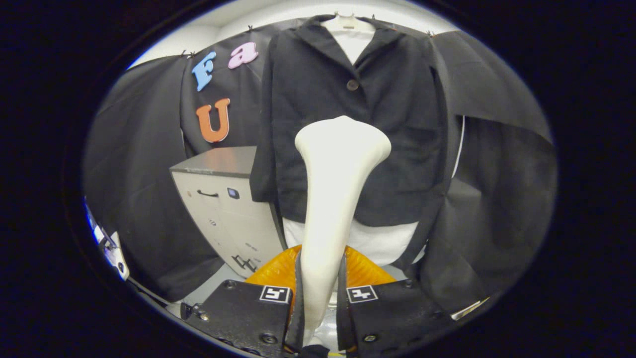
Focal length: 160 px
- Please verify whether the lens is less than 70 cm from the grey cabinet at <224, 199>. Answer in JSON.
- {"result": true}
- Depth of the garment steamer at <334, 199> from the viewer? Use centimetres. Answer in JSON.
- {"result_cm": 11.8}
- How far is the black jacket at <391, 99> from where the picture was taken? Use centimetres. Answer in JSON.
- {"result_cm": 24.4}
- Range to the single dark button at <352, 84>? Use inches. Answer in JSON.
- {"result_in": 9.7}
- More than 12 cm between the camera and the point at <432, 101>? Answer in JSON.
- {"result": true}
